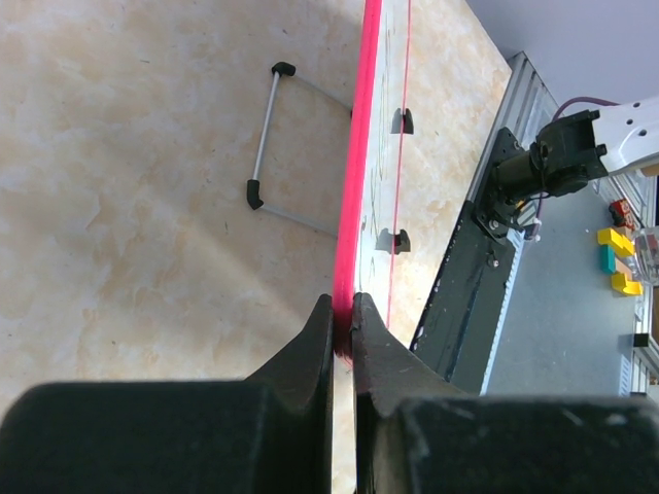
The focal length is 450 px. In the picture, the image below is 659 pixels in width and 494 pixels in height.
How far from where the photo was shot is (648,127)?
469mm

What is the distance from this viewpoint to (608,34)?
71.5 centimetres

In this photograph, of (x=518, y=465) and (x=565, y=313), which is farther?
(x=565, y=313)

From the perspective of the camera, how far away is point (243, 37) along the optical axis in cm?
41.9

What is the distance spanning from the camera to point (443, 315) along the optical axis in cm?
51.2

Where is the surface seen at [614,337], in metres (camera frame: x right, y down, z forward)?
(0.519, 0.164, 0.784)

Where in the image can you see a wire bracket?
(263, 134)

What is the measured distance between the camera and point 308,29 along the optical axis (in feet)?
1.552

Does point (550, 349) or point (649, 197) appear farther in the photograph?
point (649, 197)

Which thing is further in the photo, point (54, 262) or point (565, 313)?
point (565, 313)

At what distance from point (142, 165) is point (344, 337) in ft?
0.945

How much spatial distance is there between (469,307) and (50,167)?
44.9cm

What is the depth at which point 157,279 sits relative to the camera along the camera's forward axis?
0.328 m

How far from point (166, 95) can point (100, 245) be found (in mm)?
134

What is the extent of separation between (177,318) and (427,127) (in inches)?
15.63

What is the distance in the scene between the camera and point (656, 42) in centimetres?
69.4

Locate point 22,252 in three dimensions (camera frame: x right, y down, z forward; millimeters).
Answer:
(-192, 4, 282)

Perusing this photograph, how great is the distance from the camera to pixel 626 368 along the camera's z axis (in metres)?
0.790
